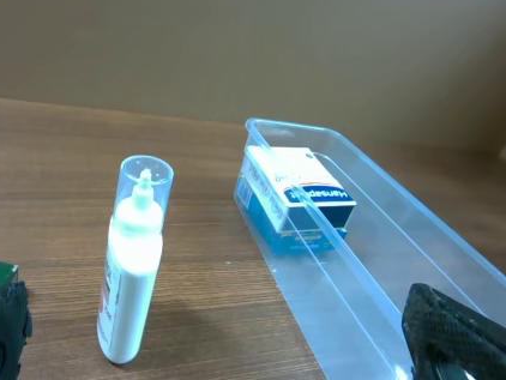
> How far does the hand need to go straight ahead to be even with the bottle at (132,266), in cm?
9.7
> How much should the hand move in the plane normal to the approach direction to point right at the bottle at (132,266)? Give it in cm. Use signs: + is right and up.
(-4.7, -7.2)
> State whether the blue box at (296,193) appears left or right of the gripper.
right
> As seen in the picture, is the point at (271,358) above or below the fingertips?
below
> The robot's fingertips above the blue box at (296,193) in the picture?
no
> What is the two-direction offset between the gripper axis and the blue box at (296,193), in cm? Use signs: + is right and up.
(6.6, -9.4)
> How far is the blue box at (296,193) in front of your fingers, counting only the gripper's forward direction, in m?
0.214
